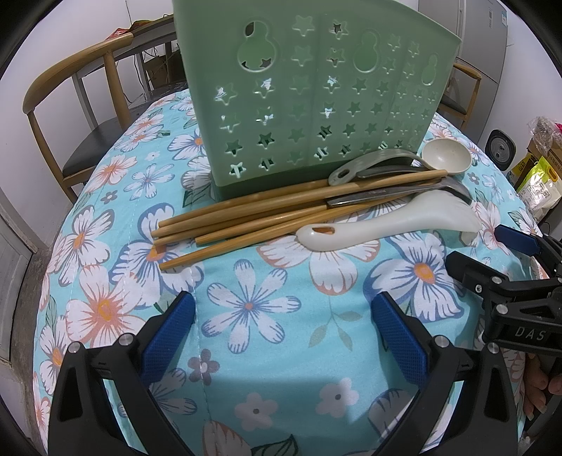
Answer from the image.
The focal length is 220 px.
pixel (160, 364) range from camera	6.6cm
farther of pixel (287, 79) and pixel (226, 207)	pixel (226, 207)
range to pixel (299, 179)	14.9cm
